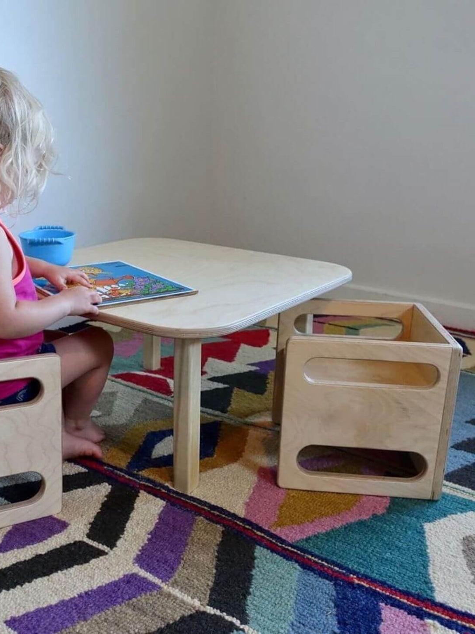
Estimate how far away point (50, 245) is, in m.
1.224
